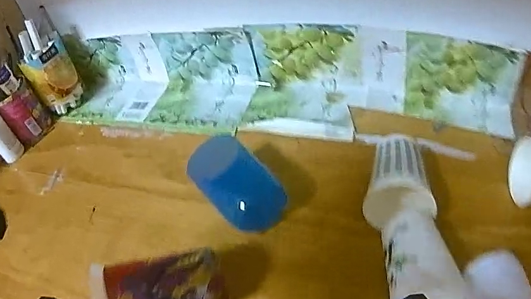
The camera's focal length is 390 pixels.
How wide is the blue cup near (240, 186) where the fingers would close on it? roughly 2.6 in
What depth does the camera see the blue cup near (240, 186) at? Its depth is about 15.6 in.
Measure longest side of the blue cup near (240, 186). 4.5 in or so.
